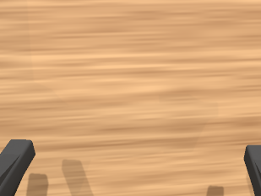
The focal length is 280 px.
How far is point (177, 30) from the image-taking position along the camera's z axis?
0.140 m

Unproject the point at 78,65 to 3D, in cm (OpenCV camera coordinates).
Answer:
(-2.6, -1.6, 14.6)

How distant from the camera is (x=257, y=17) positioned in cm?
13.7

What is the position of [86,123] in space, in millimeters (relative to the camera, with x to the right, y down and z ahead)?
(-23, 13, 155)

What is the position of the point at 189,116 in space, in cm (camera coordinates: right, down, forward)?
(3.2, 1.0, 15.2)

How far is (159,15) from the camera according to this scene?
0.454 ft

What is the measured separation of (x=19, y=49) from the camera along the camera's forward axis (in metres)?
0.145

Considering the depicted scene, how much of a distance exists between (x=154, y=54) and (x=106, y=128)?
47mm

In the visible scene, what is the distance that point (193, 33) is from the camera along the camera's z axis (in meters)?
0.140

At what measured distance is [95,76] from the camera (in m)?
0.147

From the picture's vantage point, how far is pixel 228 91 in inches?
5.83

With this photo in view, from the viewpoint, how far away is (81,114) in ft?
0.503

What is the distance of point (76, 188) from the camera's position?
16.5cm
